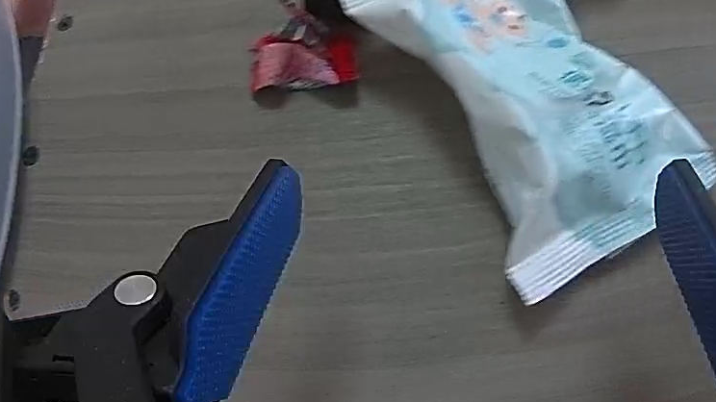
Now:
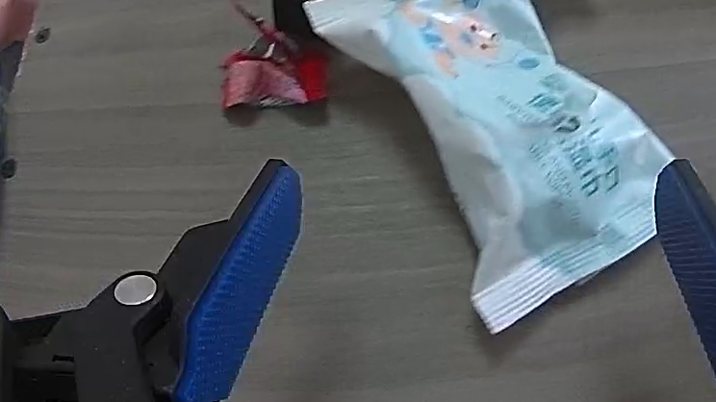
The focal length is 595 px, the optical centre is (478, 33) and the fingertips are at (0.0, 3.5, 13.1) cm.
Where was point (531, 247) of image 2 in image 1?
[565, 220]
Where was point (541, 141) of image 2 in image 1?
[573, 116]
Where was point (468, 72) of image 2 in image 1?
[500, 50]
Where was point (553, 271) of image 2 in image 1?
[586, 245]
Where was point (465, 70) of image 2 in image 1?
[497, 48]
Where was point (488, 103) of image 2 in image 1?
[521, 79]
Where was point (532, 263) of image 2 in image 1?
[566, 236]
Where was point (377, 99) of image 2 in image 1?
[406, 81]
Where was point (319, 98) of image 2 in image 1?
[351, 79]
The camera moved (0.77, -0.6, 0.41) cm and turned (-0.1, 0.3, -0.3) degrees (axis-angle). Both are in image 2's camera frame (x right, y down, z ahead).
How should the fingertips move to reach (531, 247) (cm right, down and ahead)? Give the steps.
Match in image 1: (565, 220)
Lens distortion: small
With the camera's turn undone = (565, 220) rotated by (0.1, -0.3, 0.3) degrees = (561, 219)
Disparity in x = 561 − 531 = 30 px
Pixels from centre = 561 − 478 = 83 px
Depth = (focal length × move right − pixels from centre × move ahead) / disparity = (595 × 0.77 − 83 × 0.41) / 30 = (458.15 − 34.03) / 30 = 424.12 / 30 = 14.1 cm
Right of the camera ≈ 1.3 cm
Down from the camera ≈ 5.3 cm
From the fingertips = (right, down, depth) − fingertips = (1.3, 5.3, 14.1) − (0.0, 3.5, 13.1) = (1.3, 1.8, 1.0) cm
If I closed now, would that point be between the fingertips? no
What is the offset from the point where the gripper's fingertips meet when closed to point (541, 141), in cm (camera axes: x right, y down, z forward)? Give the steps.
Match in image 1: (573, 116)
Lens distortion: small
With the camera's turn undone = (573, 116) rotated by (0.1, -0.3, 0.3) degrees = (569, 115)
Disparity in x = 569 − 541 = 28 px
Pixels from centre = 569 − 478 = 91 px
Depth = (focal length × move right − pixels from centre × move ahead) / disparity = (595 × 0.77 − 91 × 0.41) / 28 = (458.15 − 37.31) / 28 = 420.84 / 28 = 15.0 cm
Right of the camera = (x − centre x) × depth / focal length = (541 − 478) × 15.0 / 595 = 1.6 cm
Down from the camera = (y − centre y) × depth / focal length = (141 − 33) × 15.0 / 595 = 2.7 cm
From the fingertips = (right, down, depth) − fingertips = (1.6, 2.7, 15.0) − (0.0, 3.5, 13.1) = (1.6, -0.8, 1.9) cm
If I closed now, would that point be between the fingertips? no
